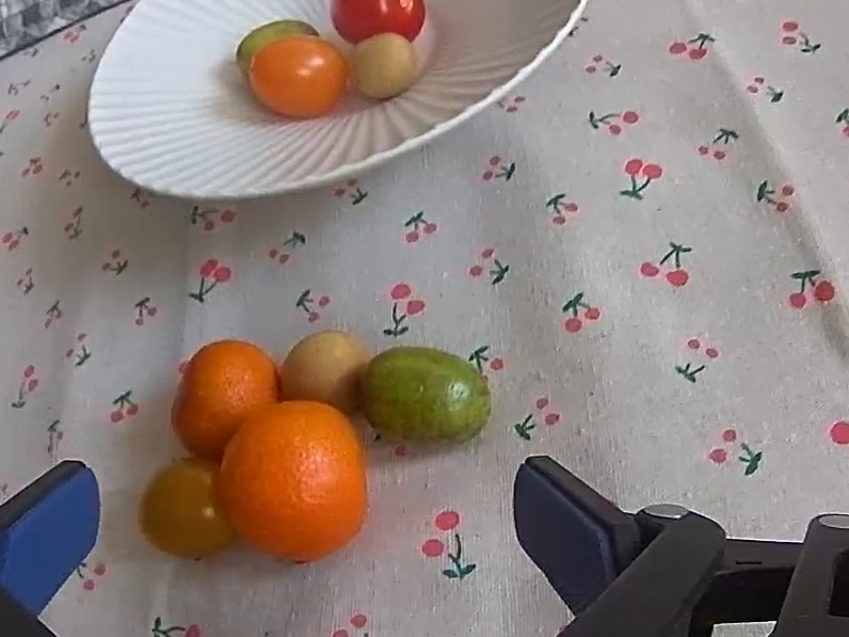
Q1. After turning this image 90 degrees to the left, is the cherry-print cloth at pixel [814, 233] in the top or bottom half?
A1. top

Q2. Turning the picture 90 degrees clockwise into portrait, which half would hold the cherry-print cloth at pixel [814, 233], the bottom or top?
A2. bottom

